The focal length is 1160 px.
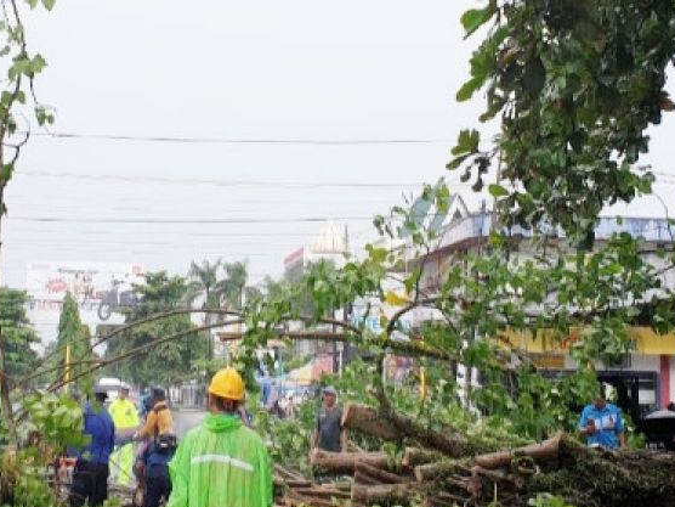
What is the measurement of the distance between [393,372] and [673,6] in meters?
8.60

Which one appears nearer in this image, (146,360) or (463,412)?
(463,412)

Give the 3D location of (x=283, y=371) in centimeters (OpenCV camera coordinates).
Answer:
(-59, 128, 1255)

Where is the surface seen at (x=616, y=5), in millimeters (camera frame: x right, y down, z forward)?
(1826, -1626, 7809)

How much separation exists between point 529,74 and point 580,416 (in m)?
11.4

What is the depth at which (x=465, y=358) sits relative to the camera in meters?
11.6

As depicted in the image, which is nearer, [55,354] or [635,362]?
[55,354]

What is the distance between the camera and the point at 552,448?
1029cm

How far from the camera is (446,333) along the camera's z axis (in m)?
11.8

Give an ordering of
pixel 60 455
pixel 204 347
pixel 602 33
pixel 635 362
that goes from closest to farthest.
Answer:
pixel 602 33
pixel 60 455
pixel 635 362
pixel 204 347

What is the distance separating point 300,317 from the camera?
37.3ft

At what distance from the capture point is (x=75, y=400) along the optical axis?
10398mm

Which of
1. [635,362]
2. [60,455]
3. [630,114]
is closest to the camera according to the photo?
[630,114]

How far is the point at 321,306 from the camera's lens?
1120cm

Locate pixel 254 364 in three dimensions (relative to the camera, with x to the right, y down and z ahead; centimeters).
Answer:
(-82, 109, 1142)

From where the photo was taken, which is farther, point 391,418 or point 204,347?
point 204,347

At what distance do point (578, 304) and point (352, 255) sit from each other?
9.38 feet

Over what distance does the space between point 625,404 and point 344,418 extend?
48.6ft

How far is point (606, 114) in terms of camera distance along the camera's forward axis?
7688mm

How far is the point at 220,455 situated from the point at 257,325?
475 cm

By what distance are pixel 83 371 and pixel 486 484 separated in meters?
3.98

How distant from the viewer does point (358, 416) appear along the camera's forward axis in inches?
448

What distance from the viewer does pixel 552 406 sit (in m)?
12.2
